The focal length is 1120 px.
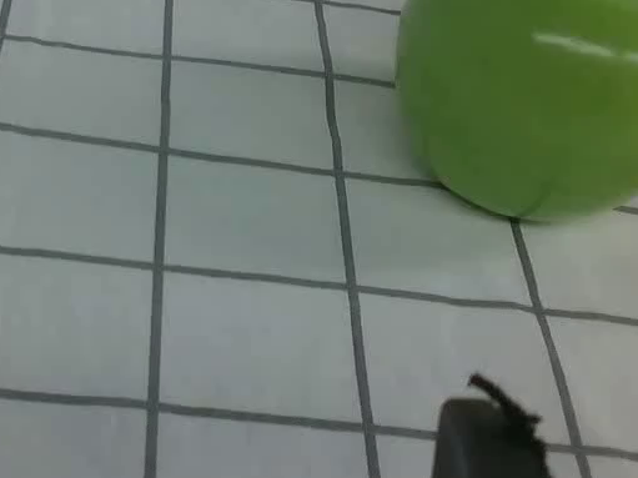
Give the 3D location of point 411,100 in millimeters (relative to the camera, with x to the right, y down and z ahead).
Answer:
(23, -36, 293)

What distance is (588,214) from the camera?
304 millimetres

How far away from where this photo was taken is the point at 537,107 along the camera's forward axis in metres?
0.271

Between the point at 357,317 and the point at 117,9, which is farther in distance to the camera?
the point at 117,9

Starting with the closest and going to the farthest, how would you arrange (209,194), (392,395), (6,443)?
1. (6,443)
2. (392,395)
3. (209,194)

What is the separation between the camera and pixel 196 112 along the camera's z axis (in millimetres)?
308

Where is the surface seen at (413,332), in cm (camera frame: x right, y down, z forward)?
(2.2, 2.2, 27.6)

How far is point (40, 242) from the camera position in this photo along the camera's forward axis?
0.263 metres

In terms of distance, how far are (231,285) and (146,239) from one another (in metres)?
0.024

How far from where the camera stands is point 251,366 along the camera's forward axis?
256 mm

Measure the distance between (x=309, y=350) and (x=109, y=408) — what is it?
50mm

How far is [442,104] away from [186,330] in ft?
0.279

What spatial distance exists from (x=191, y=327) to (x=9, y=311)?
4.2 cm

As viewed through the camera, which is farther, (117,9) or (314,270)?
(117,9)

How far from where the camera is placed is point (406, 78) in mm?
294

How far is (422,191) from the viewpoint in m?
0.310

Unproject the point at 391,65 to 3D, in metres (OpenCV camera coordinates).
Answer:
(0.022, -0.053, 0.345)

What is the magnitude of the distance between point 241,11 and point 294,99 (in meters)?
0.040

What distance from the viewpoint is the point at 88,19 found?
32.3cm

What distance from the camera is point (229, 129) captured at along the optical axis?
30.6 cm

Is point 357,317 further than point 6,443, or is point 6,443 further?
point 357,317

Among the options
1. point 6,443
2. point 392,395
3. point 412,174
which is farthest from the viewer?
point 412,174

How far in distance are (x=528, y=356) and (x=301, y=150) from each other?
8.0 centimetres
